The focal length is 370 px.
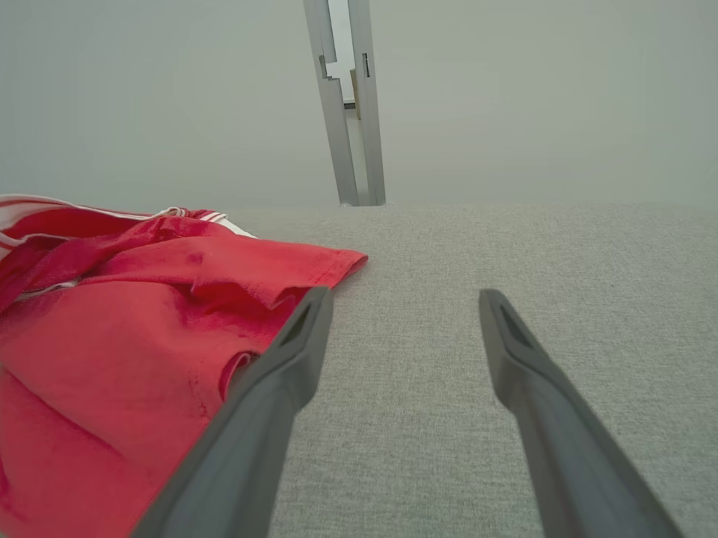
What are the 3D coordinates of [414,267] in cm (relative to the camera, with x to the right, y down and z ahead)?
(4.6, -0.1, 30.1)

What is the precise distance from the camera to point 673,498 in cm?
14.4

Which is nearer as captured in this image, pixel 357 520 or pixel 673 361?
pixel 357 520

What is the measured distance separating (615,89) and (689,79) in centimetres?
11.9

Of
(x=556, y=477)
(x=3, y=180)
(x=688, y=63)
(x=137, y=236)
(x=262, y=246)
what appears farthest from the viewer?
(x=3, y=180)

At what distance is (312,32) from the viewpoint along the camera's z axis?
59.8 cm

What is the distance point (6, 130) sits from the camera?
787 mm

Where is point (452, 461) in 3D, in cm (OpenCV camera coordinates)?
(4.4, 9.2, 17.2)

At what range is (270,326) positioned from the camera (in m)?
0.245

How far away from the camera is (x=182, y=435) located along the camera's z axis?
17.7 cm

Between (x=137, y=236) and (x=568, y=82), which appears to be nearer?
(x=137, y=236)

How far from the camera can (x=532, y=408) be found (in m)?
0.070

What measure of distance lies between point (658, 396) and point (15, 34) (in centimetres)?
104.5

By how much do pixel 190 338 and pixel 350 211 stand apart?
25.2 centimetres

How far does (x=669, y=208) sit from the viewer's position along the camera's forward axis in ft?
1.215

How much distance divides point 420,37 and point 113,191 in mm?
709

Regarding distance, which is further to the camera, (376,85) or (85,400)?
(376,85)

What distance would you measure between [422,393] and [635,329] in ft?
0.480

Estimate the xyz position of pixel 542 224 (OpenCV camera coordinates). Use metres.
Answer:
(0.181, -0.044, 0.349)

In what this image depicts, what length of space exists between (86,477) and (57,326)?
0.095 meters

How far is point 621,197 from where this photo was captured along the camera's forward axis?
657 millimetres

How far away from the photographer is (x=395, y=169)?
2.292 ft

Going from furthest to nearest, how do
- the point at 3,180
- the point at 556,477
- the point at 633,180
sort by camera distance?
the point at 3,180 > the point at 633,180 > the point at 556,477
